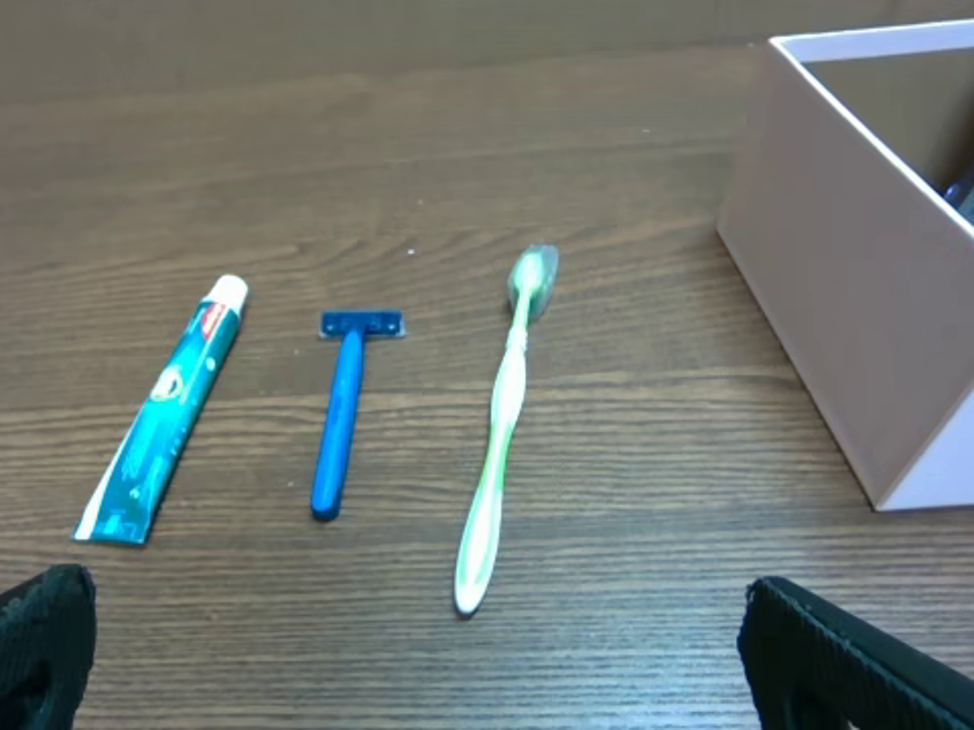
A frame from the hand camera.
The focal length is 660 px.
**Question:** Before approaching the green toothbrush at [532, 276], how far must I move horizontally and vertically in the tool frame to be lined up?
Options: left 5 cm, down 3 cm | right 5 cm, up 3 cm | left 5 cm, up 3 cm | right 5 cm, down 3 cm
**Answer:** right 5 cm, down 3 cm

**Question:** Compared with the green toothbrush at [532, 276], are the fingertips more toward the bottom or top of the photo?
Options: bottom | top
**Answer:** bottom

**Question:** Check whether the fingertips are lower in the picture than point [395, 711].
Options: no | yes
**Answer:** no

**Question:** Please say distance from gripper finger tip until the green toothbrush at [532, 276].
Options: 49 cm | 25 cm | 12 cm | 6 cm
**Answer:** 25 cm

